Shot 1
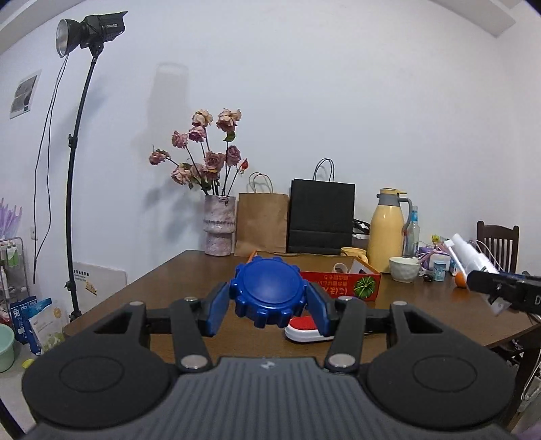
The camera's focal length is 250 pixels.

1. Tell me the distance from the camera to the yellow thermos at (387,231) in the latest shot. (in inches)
33.0 inches.
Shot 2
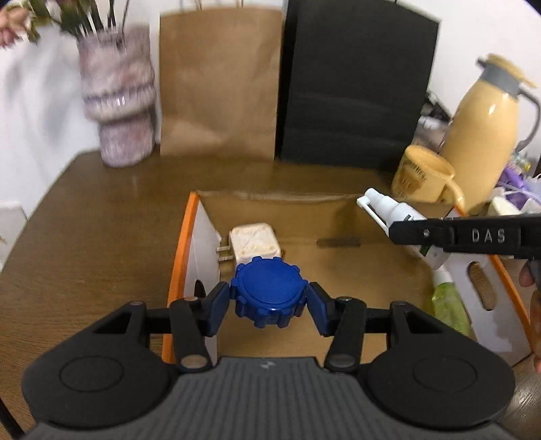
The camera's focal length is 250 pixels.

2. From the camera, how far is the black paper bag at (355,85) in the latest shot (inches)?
13.3 inches.
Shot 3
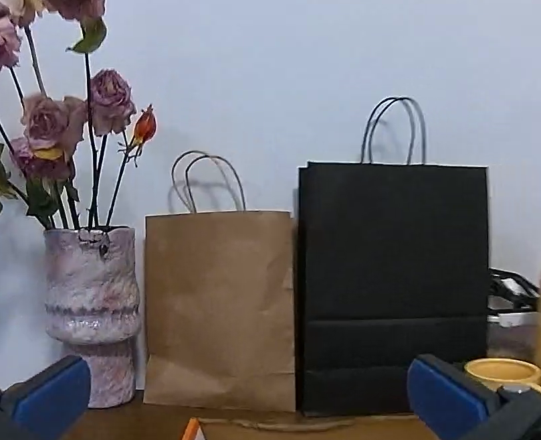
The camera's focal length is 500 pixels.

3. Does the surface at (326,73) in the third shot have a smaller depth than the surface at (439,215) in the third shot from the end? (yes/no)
Yes.
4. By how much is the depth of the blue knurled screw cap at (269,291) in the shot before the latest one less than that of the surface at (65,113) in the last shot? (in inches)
14.2 inches.
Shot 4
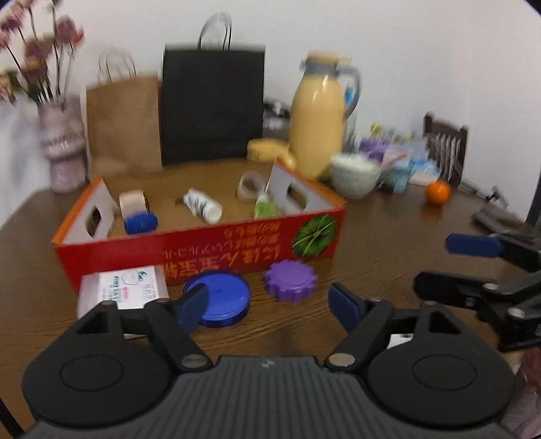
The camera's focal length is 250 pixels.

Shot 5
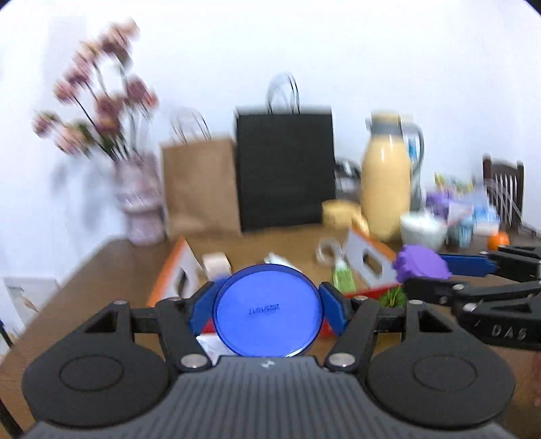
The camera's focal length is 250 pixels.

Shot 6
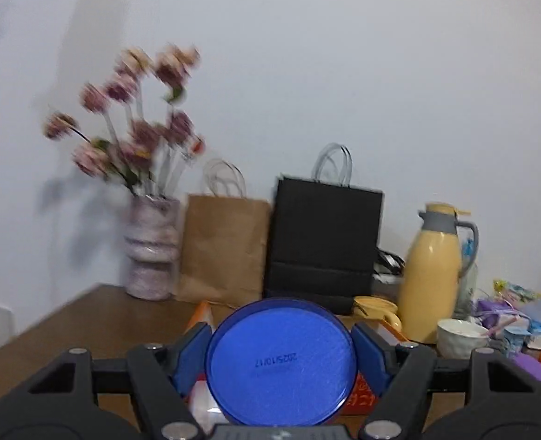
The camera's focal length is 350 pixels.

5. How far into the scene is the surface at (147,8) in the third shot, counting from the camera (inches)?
28.1 inches.
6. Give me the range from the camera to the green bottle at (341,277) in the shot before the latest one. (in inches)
15.0 inches.
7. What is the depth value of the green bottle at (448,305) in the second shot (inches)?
8.3 inches.
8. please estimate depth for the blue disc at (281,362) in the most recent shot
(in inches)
5.4 inches.
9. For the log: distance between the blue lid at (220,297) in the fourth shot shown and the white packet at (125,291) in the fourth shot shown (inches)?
3.5 inches.
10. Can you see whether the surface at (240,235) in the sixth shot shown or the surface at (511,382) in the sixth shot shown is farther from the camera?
The surface at (240,235) in the sixth shot shown.
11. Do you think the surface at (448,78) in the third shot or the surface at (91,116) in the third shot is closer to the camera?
The surface at (91,116) in the third shot.
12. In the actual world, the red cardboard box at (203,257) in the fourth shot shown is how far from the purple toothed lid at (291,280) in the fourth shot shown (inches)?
3.6 inches.
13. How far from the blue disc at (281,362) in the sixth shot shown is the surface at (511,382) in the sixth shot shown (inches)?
3.6 inches.
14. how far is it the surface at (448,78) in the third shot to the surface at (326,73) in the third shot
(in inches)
7.8 inches.
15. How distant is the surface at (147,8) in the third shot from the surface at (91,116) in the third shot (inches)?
11.1 inches.
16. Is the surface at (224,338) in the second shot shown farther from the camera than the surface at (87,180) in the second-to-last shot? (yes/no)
No.
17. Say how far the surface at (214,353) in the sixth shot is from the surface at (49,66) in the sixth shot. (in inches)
42.5 inches.
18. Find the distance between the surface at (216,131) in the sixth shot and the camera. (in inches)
34.3 inches.
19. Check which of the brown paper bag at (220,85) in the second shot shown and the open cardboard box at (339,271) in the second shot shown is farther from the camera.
The brown paper bag.
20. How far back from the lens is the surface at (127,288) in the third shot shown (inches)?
24.7 inches.
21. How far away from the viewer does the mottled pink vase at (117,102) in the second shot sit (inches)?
11.6 inches.
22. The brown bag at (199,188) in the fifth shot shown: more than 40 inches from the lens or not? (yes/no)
No.
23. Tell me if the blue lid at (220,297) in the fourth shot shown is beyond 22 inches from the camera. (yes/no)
No.
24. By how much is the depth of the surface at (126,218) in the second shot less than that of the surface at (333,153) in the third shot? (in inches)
17.0 inches.
